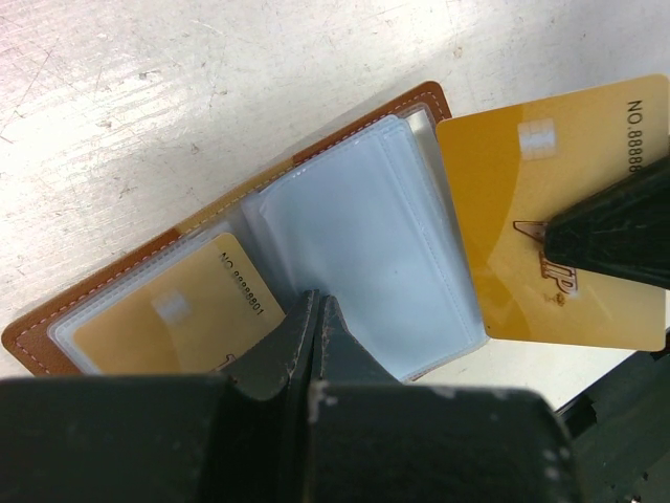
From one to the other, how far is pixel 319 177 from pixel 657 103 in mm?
90

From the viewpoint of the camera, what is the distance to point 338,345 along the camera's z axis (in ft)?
0.313

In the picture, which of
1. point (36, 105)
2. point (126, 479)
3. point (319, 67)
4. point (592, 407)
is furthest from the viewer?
point (592, 407)

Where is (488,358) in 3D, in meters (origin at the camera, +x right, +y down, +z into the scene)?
(0.075, 0.049, 0.197)

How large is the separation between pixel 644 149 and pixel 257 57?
11.1cm

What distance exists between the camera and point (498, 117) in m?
0.109

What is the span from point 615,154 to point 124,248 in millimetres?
140

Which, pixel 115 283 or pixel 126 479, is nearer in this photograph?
pixel 126 479

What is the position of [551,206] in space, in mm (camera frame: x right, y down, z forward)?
(62, -14, 115)

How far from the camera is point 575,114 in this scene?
101mm

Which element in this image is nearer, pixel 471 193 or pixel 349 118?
pixel 471 193

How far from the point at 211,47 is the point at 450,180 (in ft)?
0.274

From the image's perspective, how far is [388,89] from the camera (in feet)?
0.490

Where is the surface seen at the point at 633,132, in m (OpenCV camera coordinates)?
(0.072, -0.029, 0.097)

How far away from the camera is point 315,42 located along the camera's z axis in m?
0.136

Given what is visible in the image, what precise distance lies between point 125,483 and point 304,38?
0.452 ft

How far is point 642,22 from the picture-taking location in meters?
0.189

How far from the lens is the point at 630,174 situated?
0.335 feet

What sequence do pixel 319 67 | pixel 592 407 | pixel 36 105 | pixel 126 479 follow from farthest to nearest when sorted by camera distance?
pixel 592 407, pixel 319 67, pixel 36 105, pixel 126 479

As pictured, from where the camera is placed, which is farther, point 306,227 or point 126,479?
point 306,227

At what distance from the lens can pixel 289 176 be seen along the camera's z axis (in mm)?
135

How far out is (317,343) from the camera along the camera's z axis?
9.7 cm
